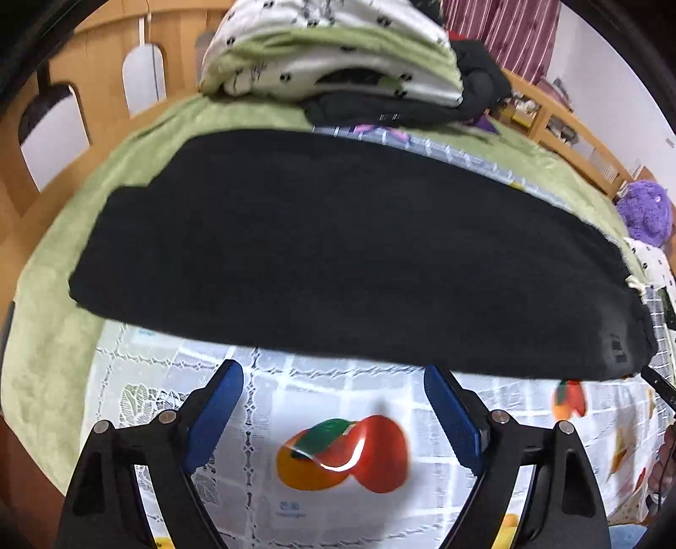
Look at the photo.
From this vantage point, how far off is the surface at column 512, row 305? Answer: 207 mm
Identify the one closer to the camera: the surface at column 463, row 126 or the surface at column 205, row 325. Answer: The surface at column 205, row 325
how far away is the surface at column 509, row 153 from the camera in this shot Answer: 532 mm
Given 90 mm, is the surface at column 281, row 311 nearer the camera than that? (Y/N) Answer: N
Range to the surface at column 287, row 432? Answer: 145 mm
